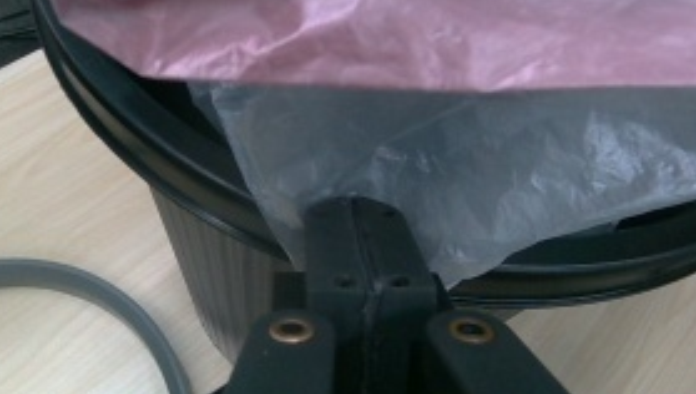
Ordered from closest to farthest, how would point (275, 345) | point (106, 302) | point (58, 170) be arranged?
point (275, 345), point (106, 302), point (58, 170)

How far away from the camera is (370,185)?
0.115 meters

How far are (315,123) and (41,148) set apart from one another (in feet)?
1.266

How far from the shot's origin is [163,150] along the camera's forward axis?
0.124 meters

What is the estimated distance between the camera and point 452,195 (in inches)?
4.59

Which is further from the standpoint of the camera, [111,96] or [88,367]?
[88,367]

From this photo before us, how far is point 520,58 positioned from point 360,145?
3.6cm

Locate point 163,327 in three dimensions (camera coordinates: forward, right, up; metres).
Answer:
(0.354, -0.125, -0.089)

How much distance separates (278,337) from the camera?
0.071 metres

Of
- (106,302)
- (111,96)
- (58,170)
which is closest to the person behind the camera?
(111,96)

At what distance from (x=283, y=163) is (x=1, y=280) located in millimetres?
331

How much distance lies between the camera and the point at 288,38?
8.6 cm

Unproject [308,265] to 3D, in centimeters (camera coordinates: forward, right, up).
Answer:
(8.7, -0.7, -1.1)

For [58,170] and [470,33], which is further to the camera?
[58,170]

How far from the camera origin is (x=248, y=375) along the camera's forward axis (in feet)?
0.208

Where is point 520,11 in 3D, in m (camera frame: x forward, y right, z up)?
(0.086, 0.026, 0.029)

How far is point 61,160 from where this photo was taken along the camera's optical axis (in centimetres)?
40.6

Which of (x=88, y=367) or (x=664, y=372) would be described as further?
(x=664, y=372)

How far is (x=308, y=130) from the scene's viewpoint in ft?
0.345

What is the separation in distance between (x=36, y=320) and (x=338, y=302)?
0.337 meters

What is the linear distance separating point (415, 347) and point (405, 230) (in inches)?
0.90

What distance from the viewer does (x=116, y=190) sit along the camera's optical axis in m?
0.401

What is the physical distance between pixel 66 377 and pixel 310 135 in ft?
1.005
